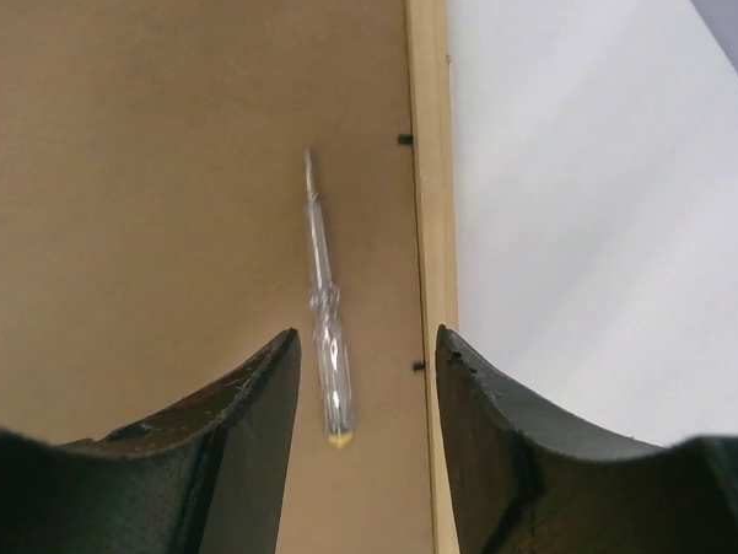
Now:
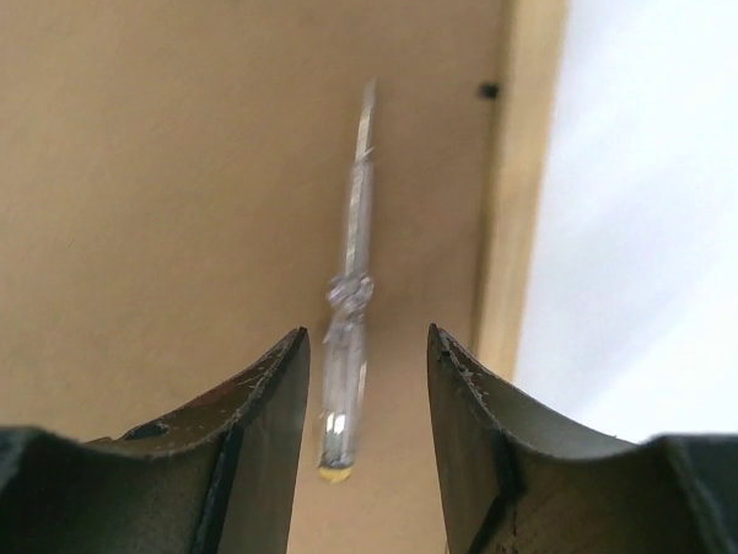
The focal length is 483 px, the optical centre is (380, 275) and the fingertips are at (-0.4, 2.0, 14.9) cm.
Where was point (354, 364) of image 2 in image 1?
[340, 354]
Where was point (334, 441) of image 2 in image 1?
[335, 414]
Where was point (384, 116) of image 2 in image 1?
[324, 170]
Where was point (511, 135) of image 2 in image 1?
[428, 167]
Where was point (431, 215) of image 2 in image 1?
[375, 234]
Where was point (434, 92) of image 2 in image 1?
[362, 148]
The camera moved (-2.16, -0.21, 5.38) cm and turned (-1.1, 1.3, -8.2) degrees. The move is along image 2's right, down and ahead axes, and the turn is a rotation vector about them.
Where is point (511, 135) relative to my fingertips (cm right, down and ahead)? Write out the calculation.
Match in image 1: (428, 167)
Lens distortion: small
Corrected for the turn = (428, 167) rotated by (1.1, -1.3, 8.2) degrees = (433, 165)
Parallax in x = 433 - 511 = -78 px
Pixels from centre = 433 - 380 = 53 px
Depth = (focal length * move right - pixels from centre * move ahead) / parallax = (483 * (-2.16) - 53 * 5.38) / (-78) = (-1043.28 - 285.14) / (-78) = -1328.42 / (-78) = 17.0 cm
Right of the camera = (x - centre x) * depth / focal length = (511 - 380) * 17.0 / 483 = 4.6 cm
Down from the camera = (y - centre y) * depth / focal length = (135 - 275) * 17.0 / 483 = -4.9 cm
From the fingertips = (right, down, depth) - fingertips = (4.6, -4.9, 17.0) - (-0.4, 2.0, 14.9) = (5.0, -6.9, 2.1) cm
Is that point where the fingertips would close? no
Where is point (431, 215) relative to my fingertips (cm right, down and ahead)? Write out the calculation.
Match in image 1: (375, 234)
Lens distortion: small
Corrected for the turn = (375, 234) rotated by (1.1, -1.3, 8.2) degrees = (371, 224)
Parallax in x = 371 - 431 = -60 px
Pixels from centre = 371 - 380 = -9 px
Depth = (focal length * move right - pixels from centre * move ahead) / parallax = (483 * (-2.16) - (-9) * 5.38) / (-60) = (-1043.28 - (-48.42)) / (-60) = -994.86 / (-60) = 16.6 cm
Right of the camera = (x - centre x) * depth / focal length = (431 - 380) * 16.6 / 483 = 1.8 cm
Down from the camera = (y - centre y) * depth / focal length = (215 - 275) * 16.6 / 483 = -2.1 cm
From the fingertips = (right, down, depth) - fingertips = (1.8, -2.1, 16.6) - (-0.4, 2.0, 14.9) = (2.2, -4.1, 1.7) cm
Is that point where the fingertips would close? no
